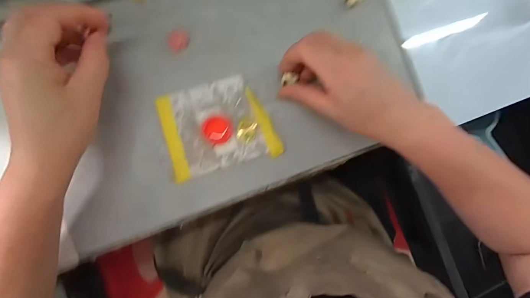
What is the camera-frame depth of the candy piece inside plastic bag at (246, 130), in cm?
29.5
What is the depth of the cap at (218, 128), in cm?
29.0
